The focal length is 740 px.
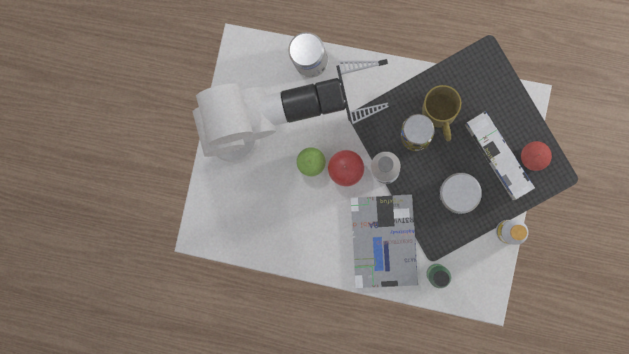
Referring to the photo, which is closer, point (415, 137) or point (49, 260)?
point (415, 137)

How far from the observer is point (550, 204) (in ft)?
7.354

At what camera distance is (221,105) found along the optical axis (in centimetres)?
129.4

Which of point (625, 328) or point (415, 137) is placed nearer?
point (415, 137)

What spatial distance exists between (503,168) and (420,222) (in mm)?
206

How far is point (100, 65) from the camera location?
2.411 meters

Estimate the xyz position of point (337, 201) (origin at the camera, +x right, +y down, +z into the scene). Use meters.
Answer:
(0.049, 0.054, 1.586)

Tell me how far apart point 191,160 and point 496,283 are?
1.162 meters

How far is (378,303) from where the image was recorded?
7.458ft

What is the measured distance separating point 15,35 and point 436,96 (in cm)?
155.6

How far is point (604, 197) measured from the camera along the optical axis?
87.69 inches

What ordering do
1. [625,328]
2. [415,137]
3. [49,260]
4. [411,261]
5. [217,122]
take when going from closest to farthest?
[217,122]
[415,137]
[411,261]
[625,328]
[49,260]

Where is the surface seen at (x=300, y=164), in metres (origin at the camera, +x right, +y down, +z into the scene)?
(-0.029, -0.026, 1.548)

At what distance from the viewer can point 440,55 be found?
230.3 cm

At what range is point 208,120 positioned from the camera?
130.3cm

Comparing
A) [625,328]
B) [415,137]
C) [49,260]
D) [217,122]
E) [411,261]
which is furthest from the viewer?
[49,260]

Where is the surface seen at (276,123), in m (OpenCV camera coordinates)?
(-0.076, -0.107, 1.465)

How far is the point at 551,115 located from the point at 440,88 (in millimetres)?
882

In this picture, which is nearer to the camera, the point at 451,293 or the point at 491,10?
the point at 451,293

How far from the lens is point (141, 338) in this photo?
233.9cm

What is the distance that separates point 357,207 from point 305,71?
307mm

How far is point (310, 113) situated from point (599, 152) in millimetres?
1175

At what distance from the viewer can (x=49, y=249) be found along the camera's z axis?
7.835 ft
